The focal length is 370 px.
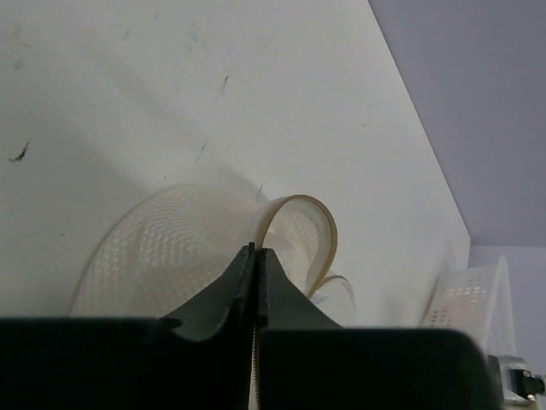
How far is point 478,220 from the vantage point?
0.829 metres

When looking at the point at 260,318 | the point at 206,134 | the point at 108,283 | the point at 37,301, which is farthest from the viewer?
the point at 206,134

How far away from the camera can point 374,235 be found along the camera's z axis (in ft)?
1.529

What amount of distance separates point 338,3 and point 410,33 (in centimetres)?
13.7

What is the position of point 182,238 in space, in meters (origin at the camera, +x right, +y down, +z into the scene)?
(-0.058, 0.022, 0.237)

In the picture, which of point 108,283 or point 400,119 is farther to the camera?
point 400,119

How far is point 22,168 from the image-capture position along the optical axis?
0.170 m

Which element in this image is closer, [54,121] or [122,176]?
[54,121]

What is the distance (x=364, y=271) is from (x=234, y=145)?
0.248 metres

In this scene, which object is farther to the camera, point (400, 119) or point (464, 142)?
point (464, 142)

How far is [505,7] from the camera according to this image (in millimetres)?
422

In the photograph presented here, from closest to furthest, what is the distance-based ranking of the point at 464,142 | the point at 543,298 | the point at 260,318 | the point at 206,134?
the point at 260,318, the point at 206,134, the point at 464,142, the point at 543,298

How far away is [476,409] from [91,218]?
0.200 meters

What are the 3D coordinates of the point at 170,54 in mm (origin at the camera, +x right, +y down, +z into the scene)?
(-65, -96, 235)

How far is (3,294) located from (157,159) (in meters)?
0.105

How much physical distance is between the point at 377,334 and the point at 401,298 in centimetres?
54.7

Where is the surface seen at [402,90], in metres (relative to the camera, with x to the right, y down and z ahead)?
(0.193, -0.170, 0.548)

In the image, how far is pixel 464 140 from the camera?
24.60 inches

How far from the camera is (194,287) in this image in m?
0.234

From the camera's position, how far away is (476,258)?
91.4 centimetres

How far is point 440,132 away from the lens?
62.4cm

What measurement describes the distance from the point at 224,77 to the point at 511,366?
0.367 meters

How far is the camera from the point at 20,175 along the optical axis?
0.169 meters
